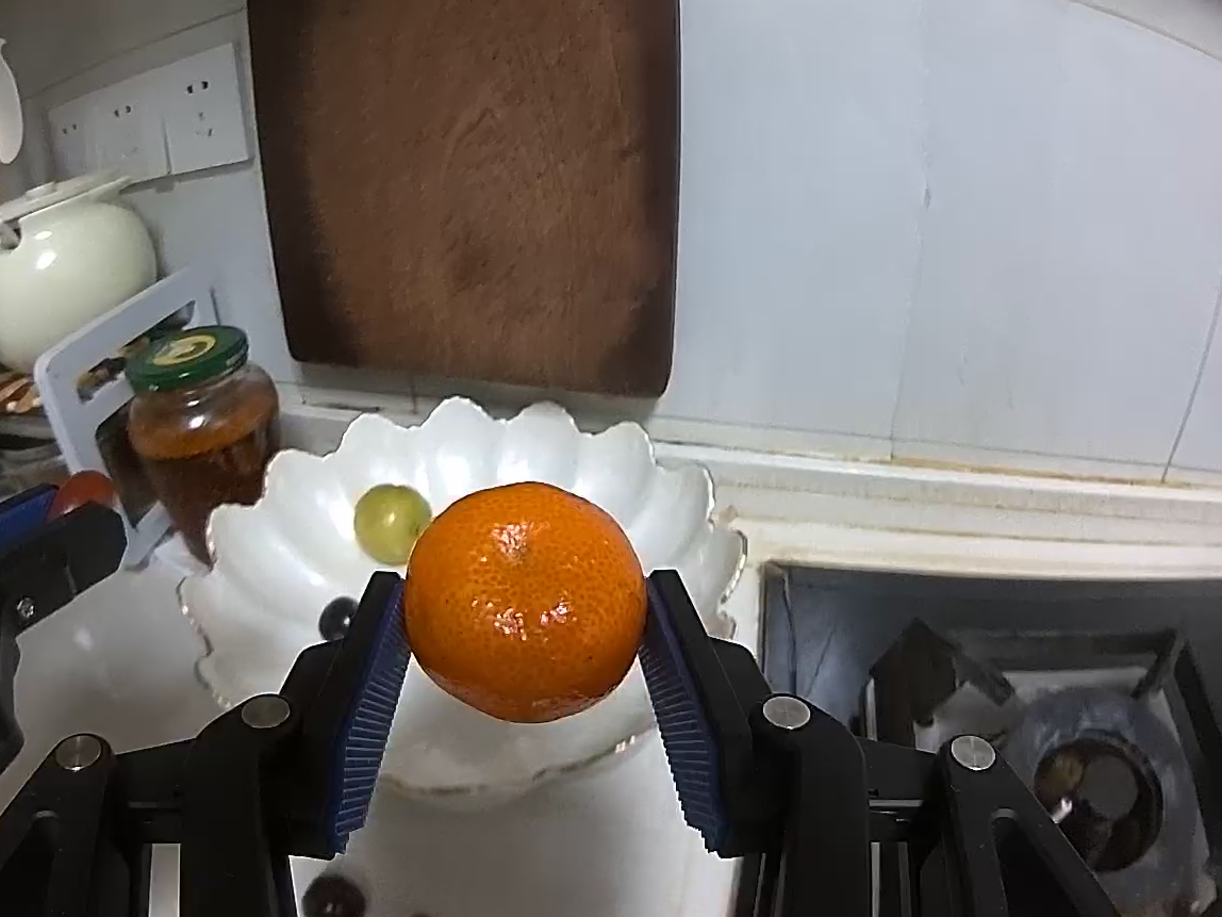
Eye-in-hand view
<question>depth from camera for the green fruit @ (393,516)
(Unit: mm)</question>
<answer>373</answer>
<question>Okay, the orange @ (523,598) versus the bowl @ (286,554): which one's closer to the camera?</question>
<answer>orange</answer>
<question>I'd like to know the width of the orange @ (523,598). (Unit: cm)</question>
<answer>4</answer>
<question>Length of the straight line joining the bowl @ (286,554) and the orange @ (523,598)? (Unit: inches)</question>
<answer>12</answer>
